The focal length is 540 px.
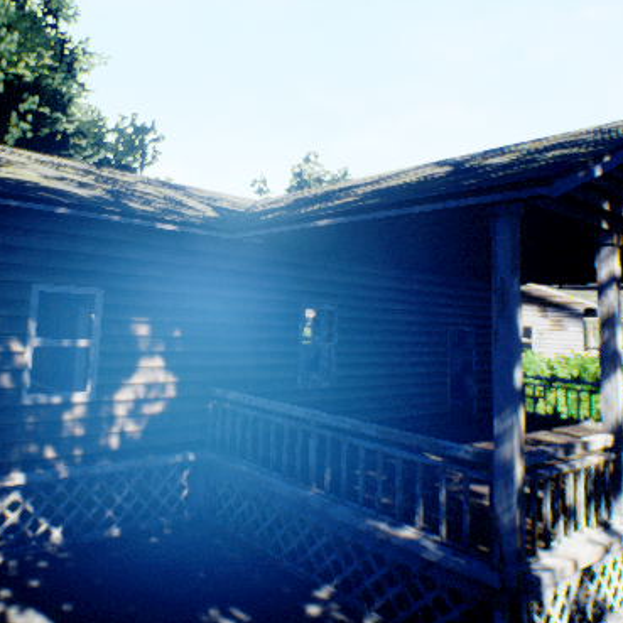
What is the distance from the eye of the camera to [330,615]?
6.54 metres

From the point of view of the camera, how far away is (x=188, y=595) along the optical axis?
21.6 ft

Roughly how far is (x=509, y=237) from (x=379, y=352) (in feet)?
22.4

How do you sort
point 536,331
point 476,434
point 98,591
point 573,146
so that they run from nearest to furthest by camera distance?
point 98,591
point 573,146
point 476,434
point 536,331

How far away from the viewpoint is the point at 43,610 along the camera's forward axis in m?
5.87

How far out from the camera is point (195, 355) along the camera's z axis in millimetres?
8760

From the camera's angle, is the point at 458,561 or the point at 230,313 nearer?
the point at 458,561

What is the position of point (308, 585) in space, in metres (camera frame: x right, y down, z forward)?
(-0.11, 3.33, 7.18)

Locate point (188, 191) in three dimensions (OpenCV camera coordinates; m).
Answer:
(-3.01, -2.93, 12.59)

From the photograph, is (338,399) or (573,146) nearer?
(573,146)

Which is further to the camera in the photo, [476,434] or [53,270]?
[476,434]

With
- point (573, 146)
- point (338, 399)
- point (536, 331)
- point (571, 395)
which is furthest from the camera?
point (536, 331)

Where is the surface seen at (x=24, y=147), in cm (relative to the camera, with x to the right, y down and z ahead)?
(-1584, -903, 2705)

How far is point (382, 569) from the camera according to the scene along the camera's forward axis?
6.48 m

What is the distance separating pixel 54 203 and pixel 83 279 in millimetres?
1767

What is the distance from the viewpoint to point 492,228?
5.55 m

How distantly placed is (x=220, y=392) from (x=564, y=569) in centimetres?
489

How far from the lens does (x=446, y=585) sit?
5.94 m

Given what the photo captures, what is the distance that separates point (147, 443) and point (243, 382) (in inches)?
78.5

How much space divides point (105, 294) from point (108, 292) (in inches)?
2.3

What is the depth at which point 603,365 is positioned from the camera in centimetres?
729

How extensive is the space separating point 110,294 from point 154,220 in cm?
160

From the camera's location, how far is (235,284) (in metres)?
9.31
